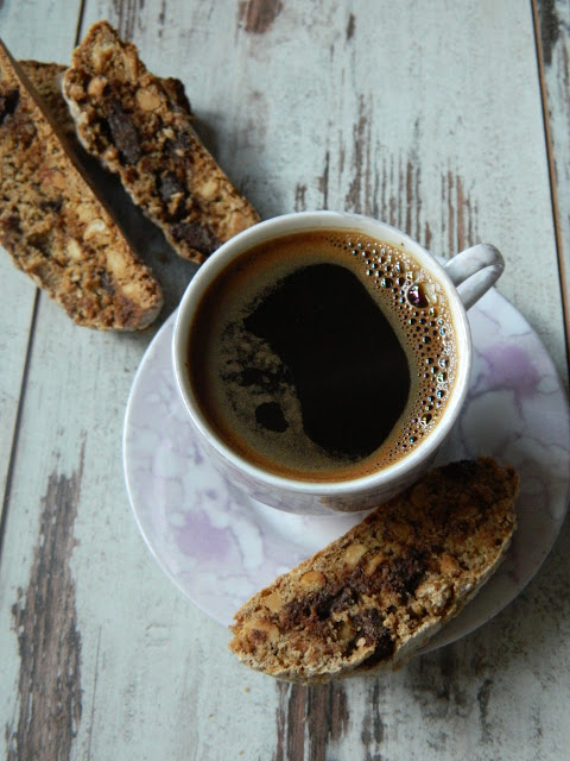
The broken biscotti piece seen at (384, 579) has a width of 3.7 cm.
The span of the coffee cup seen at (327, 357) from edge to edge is 8.2 cm.
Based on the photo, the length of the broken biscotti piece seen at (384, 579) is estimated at 8.9 cm.
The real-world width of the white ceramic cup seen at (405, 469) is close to 7.9 cm.
